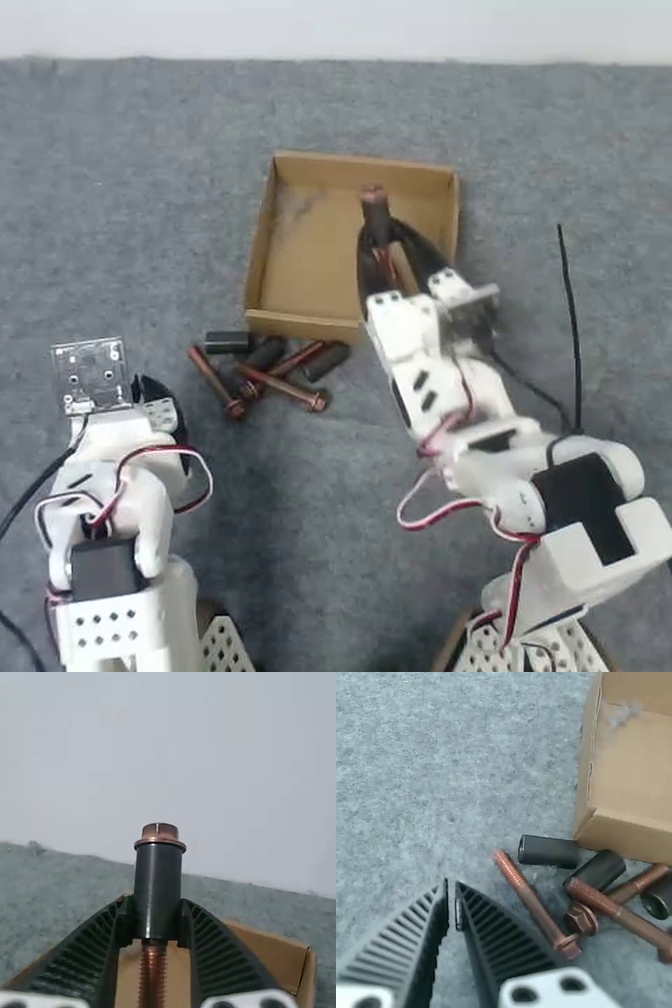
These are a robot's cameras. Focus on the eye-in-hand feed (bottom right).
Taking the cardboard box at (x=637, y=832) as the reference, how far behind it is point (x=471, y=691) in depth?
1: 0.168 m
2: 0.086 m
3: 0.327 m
2
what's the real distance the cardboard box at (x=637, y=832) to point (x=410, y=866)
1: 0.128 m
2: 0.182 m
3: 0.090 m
1
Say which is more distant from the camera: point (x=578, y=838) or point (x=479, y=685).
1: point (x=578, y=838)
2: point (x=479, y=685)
2
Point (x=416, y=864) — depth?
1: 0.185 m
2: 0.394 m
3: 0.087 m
1
